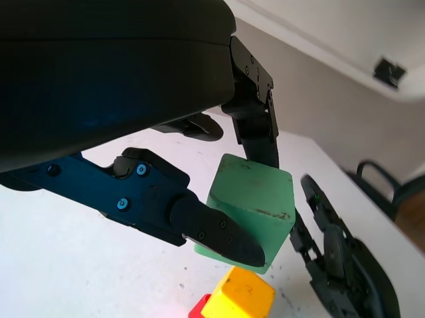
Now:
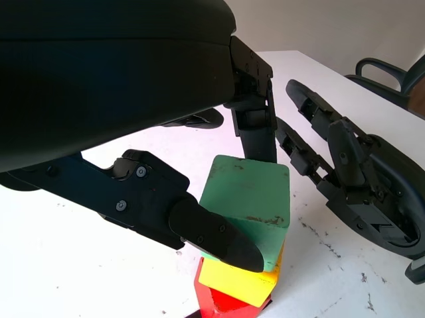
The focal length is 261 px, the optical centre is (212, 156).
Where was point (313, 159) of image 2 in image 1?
[308, 242]
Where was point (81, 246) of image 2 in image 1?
[104, 255]
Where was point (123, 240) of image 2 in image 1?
[138, 261]
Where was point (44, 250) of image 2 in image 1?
[75, 249]
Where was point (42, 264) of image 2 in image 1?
[72, 261]
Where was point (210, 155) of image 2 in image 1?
hidden
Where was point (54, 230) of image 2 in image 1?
[86, 236]
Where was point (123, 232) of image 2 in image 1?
[138, 255]
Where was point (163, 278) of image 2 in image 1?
[162, 304]
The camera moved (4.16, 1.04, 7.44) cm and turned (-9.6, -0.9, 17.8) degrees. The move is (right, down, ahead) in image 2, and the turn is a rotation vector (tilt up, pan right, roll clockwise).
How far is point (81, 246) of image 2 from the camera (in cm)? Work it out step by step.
Match in image 1: (104, 255)
Lens distortion: small
Without the rotation = (104, 255) rotated by (9.6, 0.9, -17.8) degrees = (141, 233)
Disparity in x = 141 - 81 = 60 px
Pixels from centre = 141 - 212 = -71 px
Depth = (focal length · move right - pixels from centre · move ahead) / disparity = (261 · 4.16 - (-71) · 7.44) / 60 = (1085.76 - (-528.24)) / 60 = 1614 / 60 = 26.9 cm
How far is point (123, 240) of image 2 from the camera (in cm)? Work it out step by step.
Match in image 1: (138, 261)
Lens distortion: small
Without the rotation = (138, 261) rotated by (9.6, 0.9, -17.8) degrees = (173, 229)
Disparity in x = 173 - 123 = 50 px
Pixels from centre = 173 - 212 = -39 px
Depth = (focal length · move right - pixels from centre · move ahead) / disparity = (261 · 4.16 - (-39) · 7.44) / 50 = (1085.76 - (-290.16)) / 50 = 1375.92 / 50 = 27.5 cm
